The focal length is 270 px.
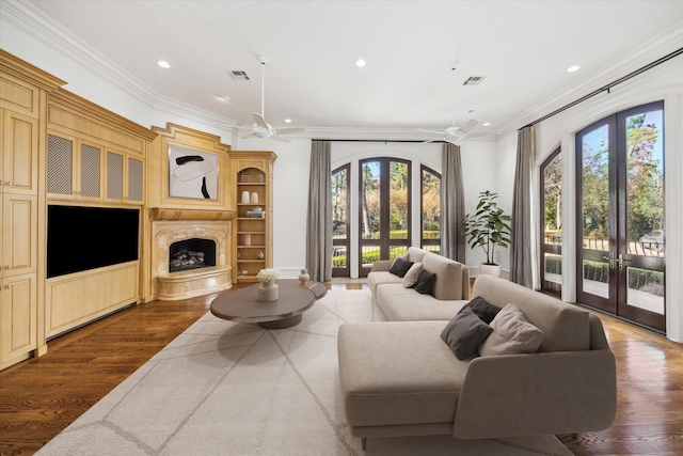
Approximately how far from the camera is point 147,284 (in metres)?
4.47

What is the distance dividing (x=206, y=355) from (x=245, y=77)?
3624mm

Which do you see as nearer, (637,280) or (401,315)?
(401,315)

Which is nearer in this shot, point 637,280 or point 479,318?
point 479,318

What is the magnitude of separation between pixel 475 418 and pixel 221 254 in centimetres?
520

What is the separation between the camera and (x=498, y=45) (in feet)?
10.5

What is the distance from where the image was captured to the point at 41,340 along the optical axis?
2.74 metres

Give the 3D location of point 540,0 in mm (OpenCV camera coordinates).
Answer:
(1827, -2086, 2521)

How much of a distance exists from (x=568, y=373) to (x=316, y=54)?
3.80m

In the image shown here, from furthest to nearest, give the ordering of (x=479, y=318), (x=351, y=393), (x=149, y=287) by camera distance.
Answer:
(x=149, y=287)
(x=479, y=318)
(x=351, y=393)

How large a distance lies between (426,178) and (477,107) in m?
1.89

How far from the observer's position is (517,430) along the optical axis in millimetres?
1513

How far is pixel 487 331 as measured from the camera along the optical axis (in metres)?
1.79

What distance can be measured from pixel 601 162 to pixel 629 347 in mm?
2589

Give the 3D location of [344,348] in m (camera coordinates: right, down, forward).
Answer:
(0.02, 0.85, 1.94)

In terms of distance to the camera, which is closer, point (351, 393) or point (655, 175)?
point (351, 393)

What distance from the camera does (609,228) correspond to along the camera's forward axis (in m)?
3.88

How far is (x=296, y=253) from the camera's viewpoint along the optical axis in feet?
20.3

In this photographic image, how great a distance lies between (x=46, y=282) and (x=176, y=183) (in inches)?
94.3

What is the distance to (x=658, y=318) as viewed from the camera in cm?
331

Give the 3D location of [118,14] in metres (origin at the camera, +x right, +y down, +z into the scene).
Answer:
(-2.21, -2.12, 2.72)

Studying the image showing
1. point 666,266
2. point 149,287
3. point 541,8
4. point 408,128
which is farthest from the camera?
point 408,128

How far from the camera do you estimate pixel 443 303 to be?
118 inches
